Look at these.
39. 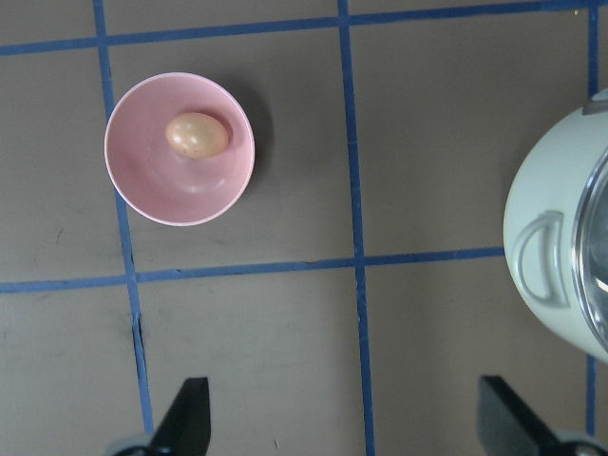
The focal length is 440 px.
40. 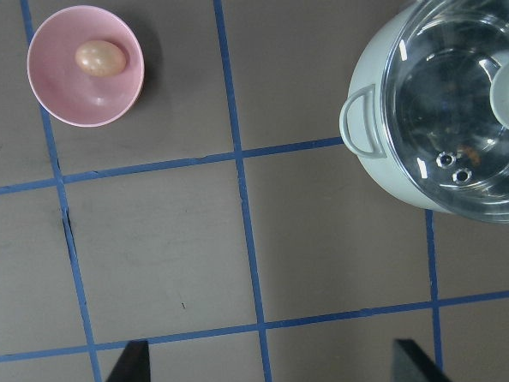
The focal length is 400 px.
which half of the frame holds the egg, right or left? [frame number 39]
left
